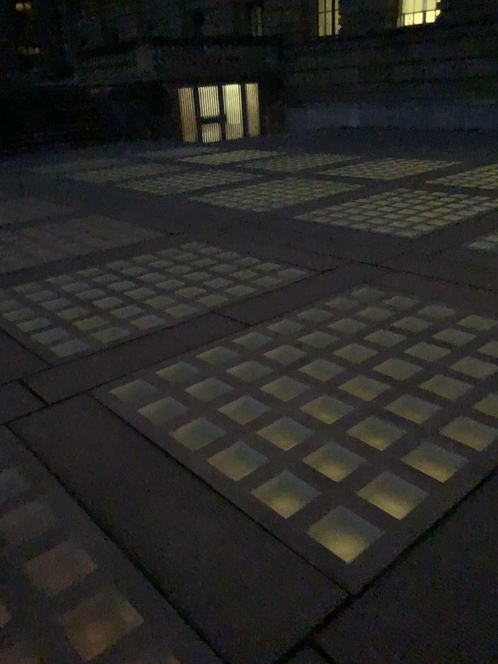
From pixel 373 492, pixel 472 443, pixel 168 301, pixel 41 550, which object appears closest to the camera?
pixel 41 550

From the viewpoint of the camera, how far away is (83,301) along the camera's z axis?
3.97 metres

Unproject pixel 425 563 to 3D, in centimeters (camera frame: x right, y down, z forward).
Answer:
(53, 72, 166)

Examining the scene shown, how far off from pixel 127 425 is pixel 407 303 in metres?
2.05

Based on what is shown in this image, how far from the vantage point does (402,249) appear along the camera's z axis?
470 centimetres

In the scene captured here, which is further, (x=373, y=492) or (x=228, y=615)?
(x=373, y=492)

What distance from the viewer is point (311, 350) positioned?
3.06 m

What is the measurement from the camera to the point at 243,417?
2.46 metres

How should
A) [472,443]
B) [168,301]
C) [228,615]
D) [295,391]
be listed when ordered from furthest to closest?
[168,301] → [295,391] → [472,443] → [228,615]

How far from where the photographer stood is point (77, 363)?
305 centimetres

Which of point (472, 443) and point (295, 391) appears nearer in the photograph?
point (472, 443)

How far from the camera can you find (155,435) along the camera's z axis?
235 cm

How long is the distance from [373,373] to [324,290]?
126cm

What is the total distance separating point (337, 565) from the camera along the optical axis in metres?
1.66

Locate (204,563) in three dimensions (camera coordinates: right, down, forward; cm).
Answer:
(-13, 73, 170)

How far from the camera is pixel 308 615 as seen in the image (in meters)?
1.51

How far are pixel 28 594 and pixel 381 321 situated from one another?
94.6 inches

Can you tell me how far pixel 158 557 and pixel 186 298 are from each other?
2380 mm

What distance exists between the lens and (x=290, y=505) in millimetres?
1928

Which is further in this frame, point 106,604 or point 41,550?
point 41,550

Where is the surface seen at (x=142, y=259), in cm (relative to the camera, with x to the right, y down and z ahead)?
(-92, -57, 481)

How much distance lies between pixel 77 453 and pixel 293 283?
89.8 inches

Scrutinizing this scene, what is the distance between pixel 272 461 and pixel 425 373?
3.30 ft
